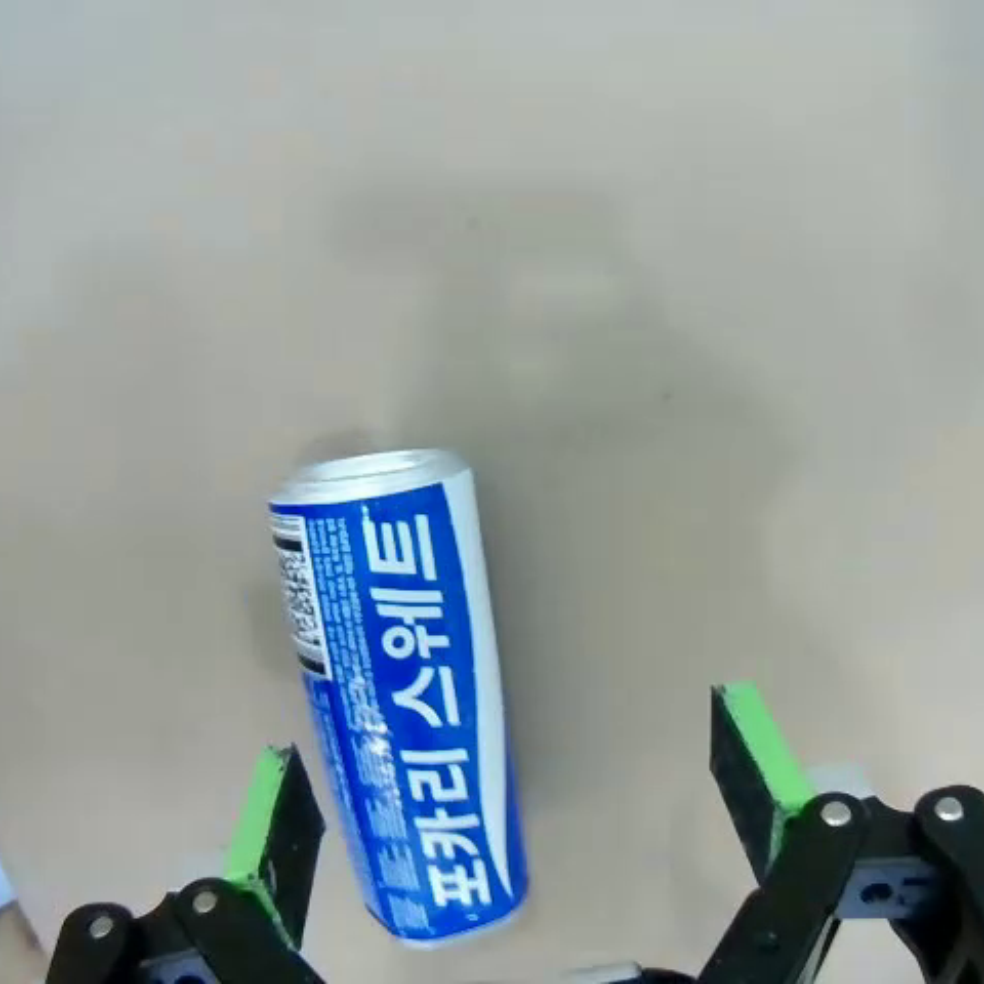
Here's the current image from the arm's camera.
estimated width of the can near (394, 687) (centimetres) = 5
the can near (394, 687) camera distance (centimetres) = 17
